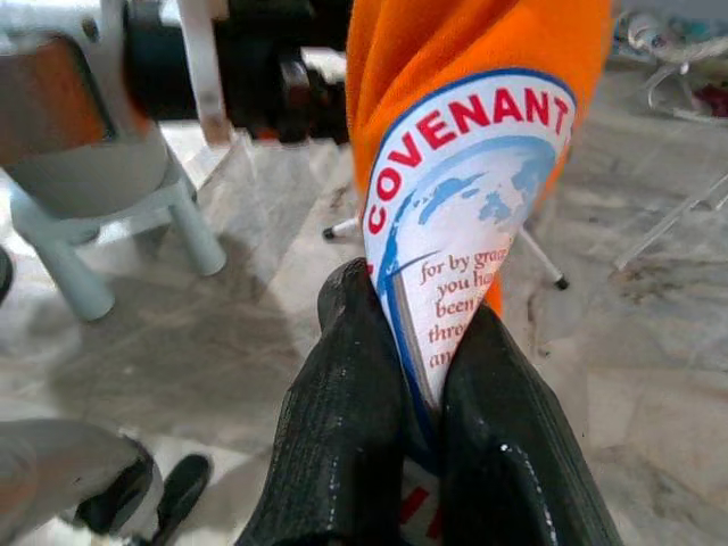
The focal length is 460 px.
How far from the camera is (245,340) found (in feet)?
3.203

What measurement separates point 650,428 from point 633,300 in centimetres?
29.4

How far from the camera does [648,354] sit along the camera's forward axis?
1012 millimetres

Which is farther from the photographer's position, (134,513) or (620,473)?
(620,473)

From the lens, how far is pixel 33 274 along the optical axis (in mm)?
1034

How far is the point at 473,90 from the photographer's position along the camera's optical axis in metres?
0.062

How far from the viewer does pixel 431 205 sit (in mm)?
63

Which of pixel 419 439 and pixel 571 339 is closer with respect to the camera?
pixel 419 439

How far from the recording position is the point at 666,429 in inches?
36.75

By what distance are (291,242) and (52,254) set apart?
47.9 cm

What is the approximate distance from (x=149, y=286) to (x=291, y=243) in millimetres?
330

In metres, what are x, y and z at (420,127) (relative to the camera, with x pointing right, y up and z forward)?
(0.008, 0.020, 0.064)

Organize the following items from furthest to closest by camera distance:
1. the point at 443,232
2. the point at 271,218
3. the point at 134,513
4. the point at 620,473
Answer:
the point at 271,218
the point at 620,473
the point at 134,513
the point at 443,232

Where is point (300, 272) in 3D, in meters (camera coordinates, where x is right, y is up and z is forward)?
(-0.144, -0.008, 1.071)

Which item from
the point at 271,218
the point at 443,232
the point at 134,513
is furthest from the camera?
the point at 271,218

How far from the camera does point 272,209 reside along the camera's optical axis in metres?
1.163

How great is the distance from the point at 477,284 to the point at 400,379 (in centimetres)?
1.7

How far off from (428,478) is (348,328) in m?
0.025

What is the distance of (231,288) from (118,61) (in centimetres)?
91.6

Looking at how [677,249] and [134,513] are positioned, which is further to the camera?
[677,249]

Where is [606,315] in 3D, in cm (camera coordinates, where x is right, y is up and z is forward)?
(55.9, -10.7, 105.9)

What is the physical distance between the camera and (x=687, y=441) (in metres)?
0.923

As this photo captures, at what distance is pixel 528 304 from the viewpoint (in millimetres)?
1065
